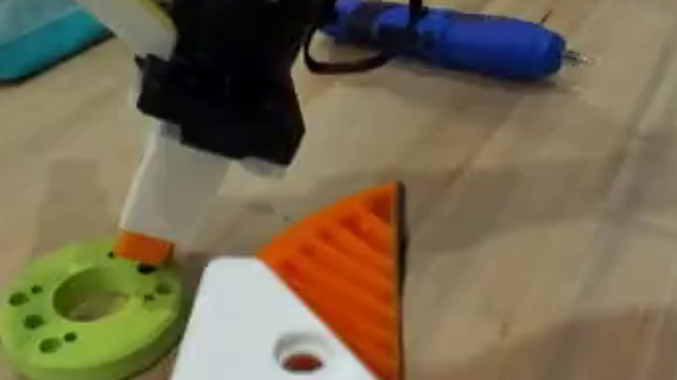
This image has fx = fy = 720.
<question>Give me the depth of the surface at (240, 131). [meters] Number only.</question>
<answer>0.287</answer>
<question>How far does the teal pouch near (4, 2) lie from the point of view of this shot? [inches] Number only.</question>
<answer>22.3</answer>
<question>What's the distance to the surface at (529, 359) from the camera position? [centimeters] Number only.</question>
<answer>35.4</answer>
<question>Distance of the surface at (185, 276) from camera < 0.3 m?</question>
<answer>no</answer>
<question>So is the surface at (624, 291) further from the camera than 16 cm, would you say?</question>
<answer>yes</answer>
